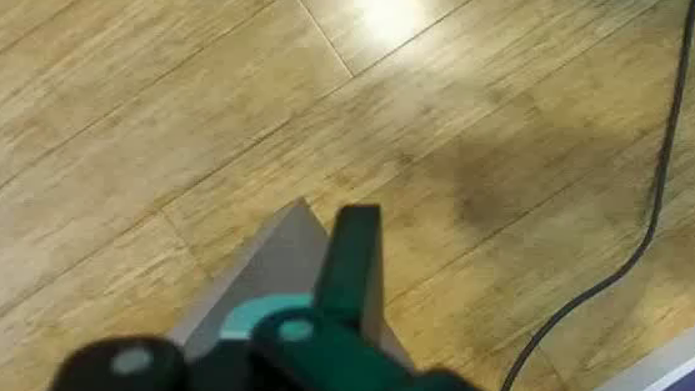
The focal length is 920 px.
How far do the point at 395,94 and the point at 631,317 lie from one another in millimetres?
325

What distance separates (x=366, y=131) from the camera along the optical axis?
2.869 ft

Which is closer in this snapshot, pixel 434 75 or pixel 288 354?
pixel 288 354

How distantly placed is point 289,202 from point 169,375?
0.782 meters

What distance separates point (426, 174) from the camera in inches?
34.69

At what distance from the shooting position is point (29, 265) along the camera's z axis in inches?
35.29

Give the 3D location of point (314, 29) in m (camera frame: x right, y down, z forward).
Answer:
(-0.029, -0.151, 0.834)

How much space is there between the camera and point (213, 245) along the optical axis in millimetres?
895

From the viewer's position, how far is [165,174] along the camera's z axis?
0.869 metres

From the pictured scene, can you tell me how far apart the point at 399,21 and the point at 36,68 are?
0.325 metres

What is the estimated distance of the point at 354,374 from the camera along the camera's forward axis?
10.8cm

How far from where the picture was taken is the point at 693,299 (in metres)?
0.888

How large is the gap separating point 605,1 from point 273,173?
1.161 feet

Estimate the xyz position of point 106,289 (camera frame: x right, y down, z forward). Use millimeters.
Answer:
(-221, 86, 899)

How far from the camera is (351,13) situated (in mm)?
848

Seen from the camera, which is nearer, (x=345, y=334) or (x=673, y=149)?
(x=345, y=334)

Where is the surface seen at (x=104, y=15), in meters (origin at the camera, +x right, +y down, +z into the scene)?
(-0.212, -0.160, 0.834)

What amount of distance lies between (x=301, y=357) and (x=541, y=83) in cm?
77.7

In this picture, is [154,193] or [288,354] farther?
[154,193]

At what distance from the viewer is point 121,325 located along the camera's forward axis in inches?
35.81

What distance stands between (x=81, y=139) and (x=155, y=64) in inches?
3.88
